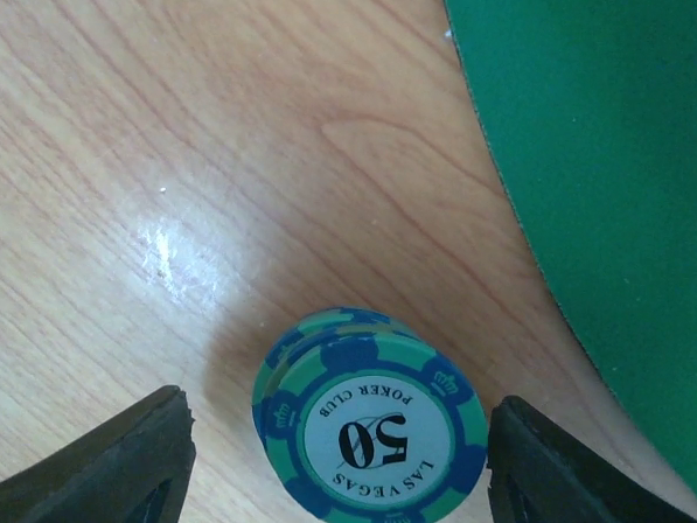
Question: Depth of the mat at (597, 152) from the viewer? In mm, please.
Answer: 86

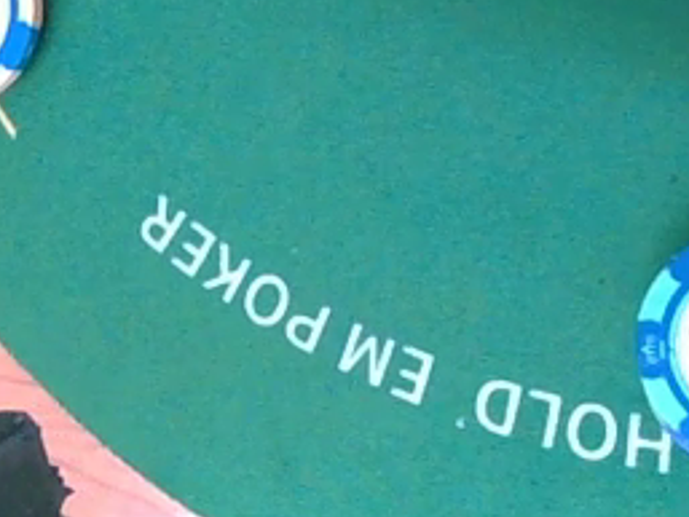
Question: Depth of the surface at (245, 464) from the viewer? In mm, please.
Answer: 230

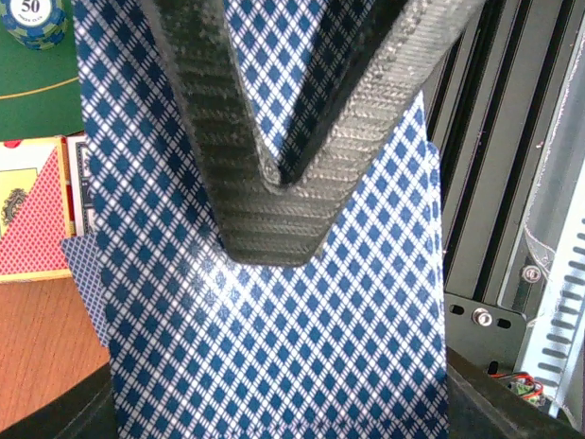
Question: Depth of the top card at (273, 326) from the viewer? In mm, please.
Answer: 65

